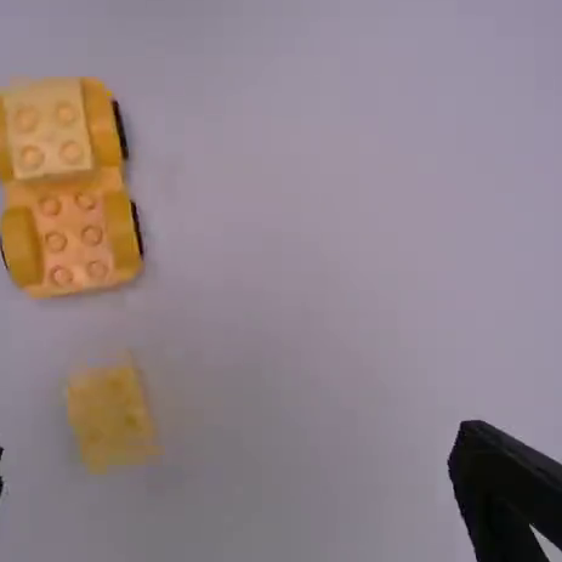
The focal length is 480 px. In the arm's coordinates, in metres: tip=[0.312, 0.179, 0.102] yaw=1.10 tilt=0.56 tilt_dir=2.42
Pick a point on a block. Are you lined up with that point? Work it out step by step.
Block: pixel (108, 415)
Going straight down, the gripper lands at: (186, 373)
Error right in the picture: about -0.035 m
Error up in the picture: about -0.015 m
Picture right, in the arm's axes = (cos(yaw), sin(yaw)) = (cos(1.10), sin(1.10)) = (0.454, 0.891)
Picture up, in the arm's axes = (-sin(yaw), cos(yaw)) = (-0.891, 0.454)
Move = error right * picture right + error up * picture up = -0.035 * (0.454, 0.891) + (-0.015) * (-0.891, 0.454) = (-0.003, -0.038) m
Target = tip + move = (0.312, 0.179) + (-0.003, -0.038) = (0.309, 0.141) m
Length of the move = sqrt((-0.003)^2 + (-0.038)^2) = 0.038 m
Lined up (within 0.02 m)? 0.038 >= 0.02, so no
